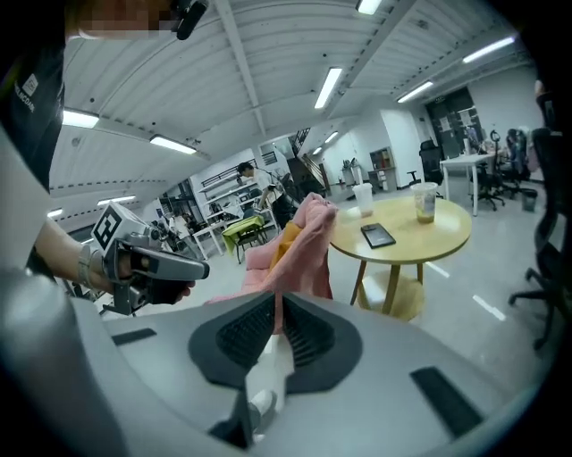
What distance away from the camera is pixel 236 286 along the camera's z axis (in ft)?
5.447

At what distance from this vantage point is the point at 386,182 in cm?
318.5

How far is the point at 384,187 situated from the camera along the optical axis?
330.6 centimetres

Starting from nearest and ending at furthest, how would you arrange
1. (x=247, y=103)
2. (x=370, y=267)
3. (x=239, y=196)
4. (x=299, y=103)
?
(x=370, y=267)
(x=247, y=103)
(x=299, y=103)
(x=239, y=196)

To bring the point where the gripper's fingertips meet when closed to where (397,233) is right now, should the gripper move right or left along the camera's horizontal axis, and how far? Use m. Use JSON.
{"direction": "right", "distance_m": 0.366}

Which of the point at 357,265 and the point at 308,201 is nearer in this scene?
the point at 308,201

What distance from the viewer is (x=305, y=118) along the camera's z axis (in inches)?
126.51

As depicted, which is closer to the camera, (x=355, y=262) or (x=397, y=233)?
(x=397, y=233)

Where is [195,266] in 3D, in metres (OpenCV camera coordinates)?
(-0.113, 0.050, 0.157)

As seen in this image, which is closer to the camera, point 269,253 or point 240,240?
point 269,253

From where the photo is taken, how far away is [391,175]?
10.154 feet

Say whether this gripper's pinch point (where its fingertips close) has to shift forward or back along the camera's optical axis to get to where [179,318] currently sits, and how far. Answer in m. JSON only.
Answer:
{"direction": "back", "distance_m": 0.050}

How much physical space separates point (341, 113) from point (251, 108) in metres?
2.858

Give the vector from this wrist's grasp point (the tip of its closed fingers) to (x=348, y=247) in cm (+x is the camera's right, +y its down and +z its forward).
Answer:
(21.7, 0.8, 29.5)

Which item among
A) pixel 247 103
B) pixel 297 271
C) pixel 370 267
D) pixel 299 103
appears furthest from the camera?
pixel 299 103

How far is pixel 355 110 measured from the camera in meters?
3.022

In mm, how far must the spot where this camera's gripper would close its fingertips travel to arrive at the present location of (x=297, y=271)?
248

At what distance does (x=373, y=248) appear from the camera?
1.110 ft

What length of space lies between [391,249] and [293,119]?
4165mm

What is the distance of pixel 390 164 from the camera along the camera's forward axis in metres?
3.041

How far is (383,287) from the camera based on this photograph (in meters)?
0.609

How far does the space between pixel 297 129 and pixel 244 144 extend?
157.6 cm

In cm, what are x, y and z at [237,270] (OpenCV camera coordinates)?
(-72.1, 67.7, 209.2)

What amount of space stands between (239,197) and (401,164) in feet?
15.360

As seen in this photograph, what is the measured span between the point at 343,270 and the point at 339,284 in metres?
0.210

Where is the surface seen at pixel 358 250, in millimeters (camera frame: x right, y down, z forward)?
(226, 64, 363)

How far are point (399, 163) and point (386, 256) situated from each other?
434.5 cm
